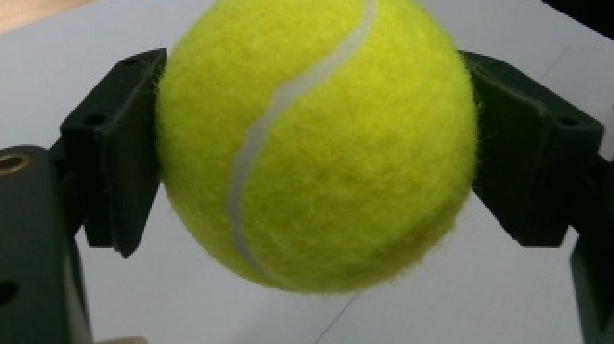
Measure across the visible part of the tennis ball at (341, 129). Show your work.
Physical span ≈ 6.5 cm
Opposite edges: (158, 129), (474, 129)
Span in pixels = 474 - 158 = 316 px
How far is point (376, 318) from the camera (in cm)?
22.3
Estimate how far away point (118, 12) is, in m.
0.346
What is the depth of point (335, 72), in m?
0.072
